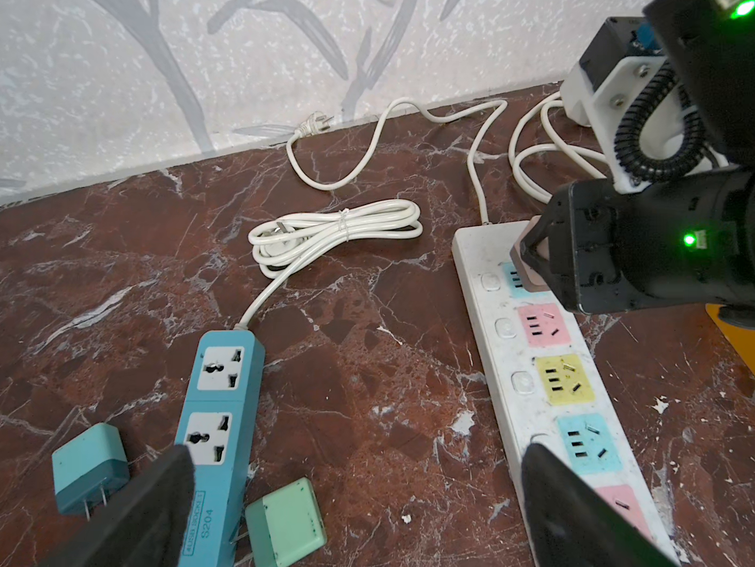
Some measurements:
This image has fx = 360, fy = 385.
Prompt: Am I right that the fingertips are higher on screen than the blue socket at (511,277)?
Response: No.

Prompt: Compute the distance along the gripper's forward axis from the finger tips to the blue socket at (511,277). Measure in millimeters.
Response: Roughly 220 mm.

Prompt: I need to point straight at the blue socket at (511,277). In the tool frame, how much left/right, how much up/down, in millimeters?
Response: It's 142 mm to the right and 70 mm down.

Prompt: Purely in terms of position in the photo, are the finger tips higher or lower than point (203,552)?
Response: In the photo, the finger tips appear higher than point (203,552).

